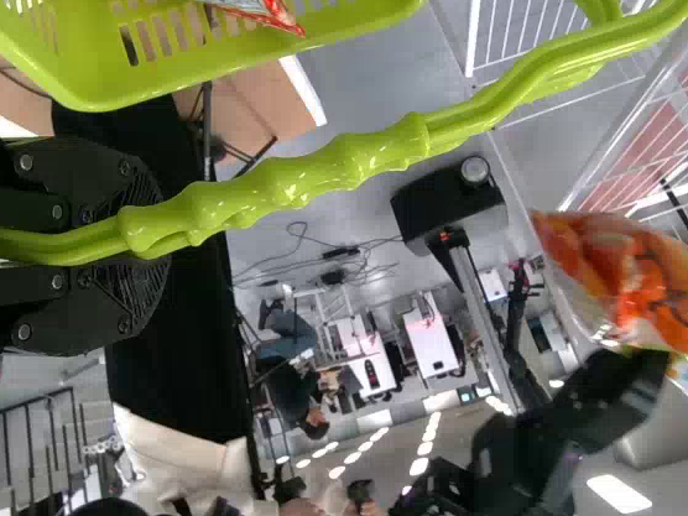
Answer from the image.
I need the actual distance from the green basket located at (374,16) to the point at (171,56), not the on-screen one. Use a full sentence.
The straight-line distance between the green basket located at (374,16) and the point at (171,56) is 0.146 m.
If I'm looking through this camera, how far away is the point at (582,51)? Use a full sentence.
Relative to the camera, the point at (582,51) sits at a depth of 0.162 m.
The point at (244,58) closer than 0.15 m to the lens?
no
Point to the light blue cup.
I can't answer that: there isn't a light blue cup in the photo.
